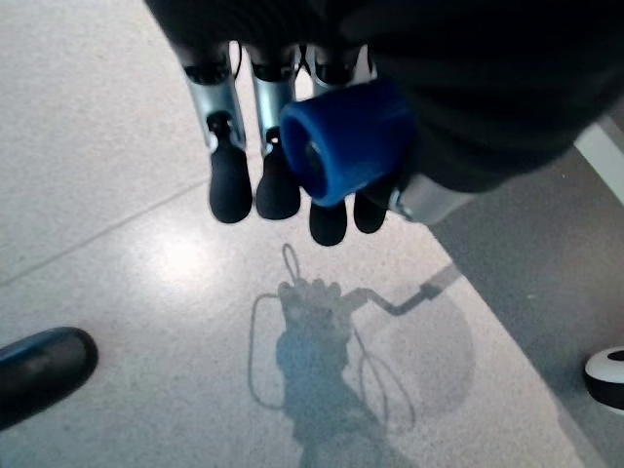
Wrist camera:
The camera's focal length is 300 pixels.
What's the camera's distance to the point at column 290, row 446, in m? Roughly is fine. 0.32 m
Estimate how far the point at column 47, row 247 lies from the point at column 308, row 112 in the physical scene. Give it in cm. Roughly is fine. 38 cm
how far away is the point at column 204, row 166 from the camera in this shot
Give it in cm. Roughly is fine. 40 cm
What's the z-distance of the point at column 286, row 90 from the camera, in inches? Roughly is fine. 5 in
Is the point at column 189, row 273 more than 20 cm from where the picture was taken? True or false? true
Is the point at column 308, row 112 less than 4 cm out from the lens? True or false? false
